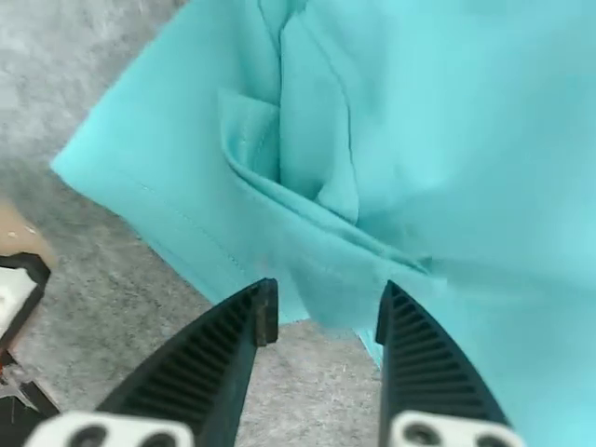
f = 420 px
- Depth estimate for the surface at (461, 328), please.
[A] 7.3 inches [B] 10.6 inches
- A
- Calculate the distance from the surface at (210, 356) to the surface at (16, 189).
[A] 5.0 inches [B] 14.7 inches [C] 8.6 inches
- A
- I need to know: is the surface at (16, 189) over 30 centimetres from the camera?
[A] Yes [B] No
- B
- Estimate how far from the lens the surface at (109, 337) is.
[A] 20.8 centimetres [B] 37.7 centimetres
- A
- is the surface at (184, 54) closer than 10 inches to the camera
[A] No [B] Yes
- B
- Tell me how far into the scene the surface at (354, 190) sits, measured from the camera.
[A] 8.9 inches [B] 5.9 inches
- B
